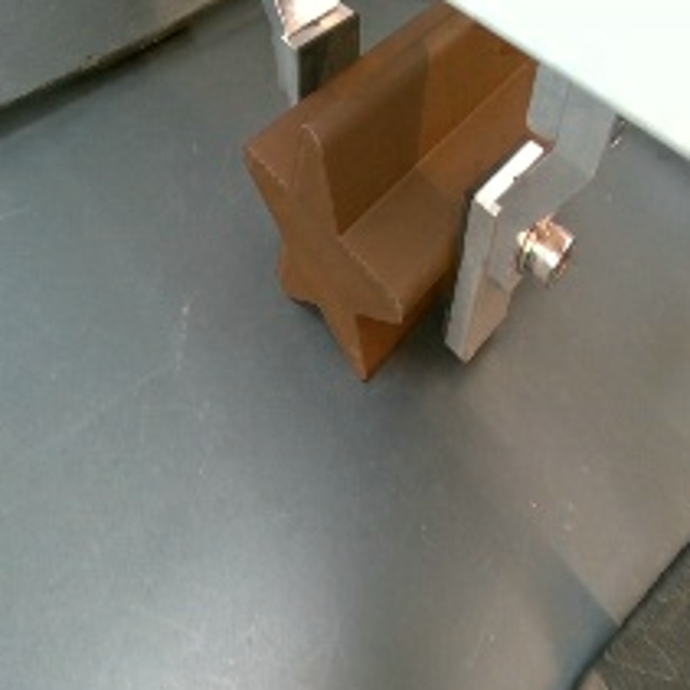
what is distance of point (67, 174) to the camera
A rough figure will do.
The camera is 0.17 m from point (67, 174).

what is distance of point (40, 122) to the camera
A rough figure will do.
The camera is 0.18 m from point (40, 122).

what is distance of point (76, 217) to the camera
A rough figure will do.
The camera is 0.16 m from point (76, 217).

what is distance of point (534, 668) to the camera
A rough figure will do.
The camera is 0.11 m from point (534, 668).

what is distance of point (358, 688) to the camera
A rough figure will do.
The camera is 0.10 m from point (358, 688).

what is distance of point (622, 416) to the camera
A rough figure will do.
The camera is 0.13 m from point (622, 416).

